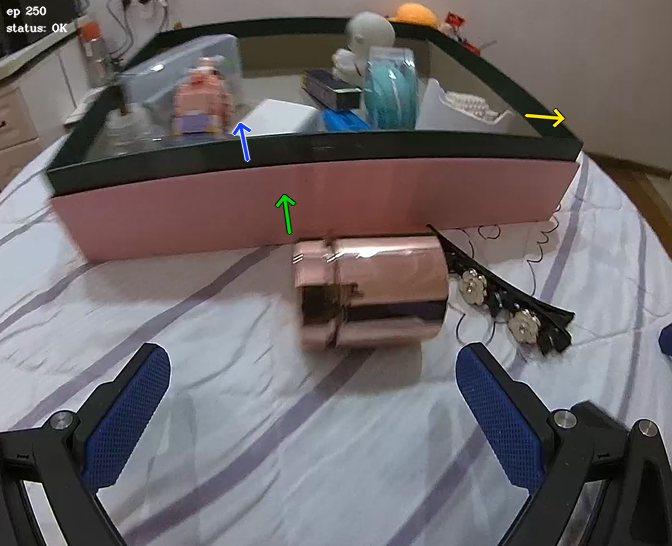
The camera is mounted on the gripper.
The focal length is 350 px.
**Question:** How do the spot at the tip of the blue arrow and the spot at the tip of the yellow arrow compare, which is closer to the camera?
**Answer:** Of the spot at the tip of the yellow arrow and the spot at the tip of the blue arrow, the one nearer the lens is the spot at the tip of the blue arrow.

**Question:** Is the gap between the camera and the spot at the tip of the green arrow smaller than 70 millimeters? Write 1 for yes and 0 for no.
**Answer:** 0

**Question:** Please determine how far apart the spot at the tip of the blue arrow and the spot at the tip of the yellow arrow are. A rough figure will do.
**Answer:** The segment joining the spot at the tip of the blue arrow and the spot at the tip of the yellow arrow has a length of 1924 millimeters.

